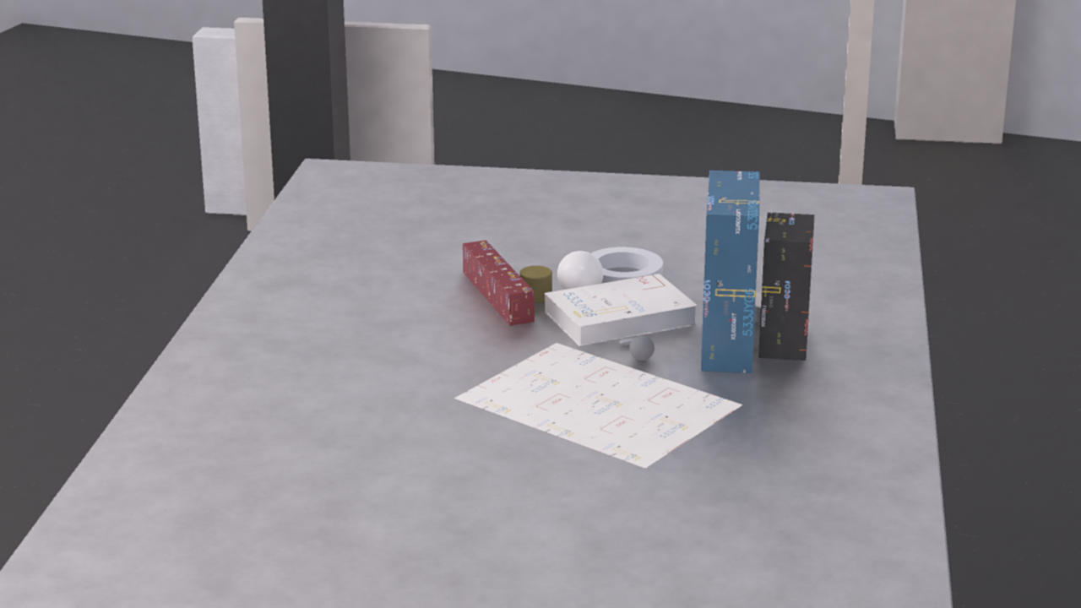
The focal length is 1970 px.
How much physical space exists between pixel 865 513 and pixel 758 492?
125mm

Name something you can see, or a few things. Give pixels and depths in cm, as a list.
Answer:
- ball (642,348): 257.8 cm
- cylinder (538,280): 275.4 cm

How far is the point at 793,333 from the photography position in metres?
2.584

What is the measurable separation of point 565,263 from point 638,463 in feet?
1.626

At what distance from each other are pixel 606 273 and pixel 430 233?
0.339 meters

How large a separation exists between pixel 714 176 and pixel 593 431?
40.7 cm

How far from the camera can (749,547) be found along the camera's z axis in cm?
216.4

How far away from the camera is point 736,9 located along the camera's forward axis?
5754 mm

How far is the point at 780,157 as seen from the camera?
542.4cm

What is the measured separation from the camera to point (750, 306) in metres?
2.524

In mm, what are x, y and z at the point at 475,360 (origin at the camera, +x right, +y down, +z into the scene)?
(-85, 74, 2600)

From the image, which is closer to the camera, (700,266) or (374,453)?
(374,453)

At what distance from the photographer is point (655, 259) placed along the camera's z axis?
285.2 centimetres

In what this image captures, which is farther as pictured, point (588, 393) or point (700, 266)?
point (700, 266)

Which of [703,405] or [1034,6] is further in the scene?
[1034,6]

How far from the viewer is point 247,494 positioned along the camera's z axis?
2.273 metres

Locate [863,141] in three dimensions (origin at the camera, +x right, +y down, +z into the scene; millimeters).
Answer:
(714, -359, 4355)

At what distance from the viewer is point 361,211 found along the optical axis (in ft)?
10.155
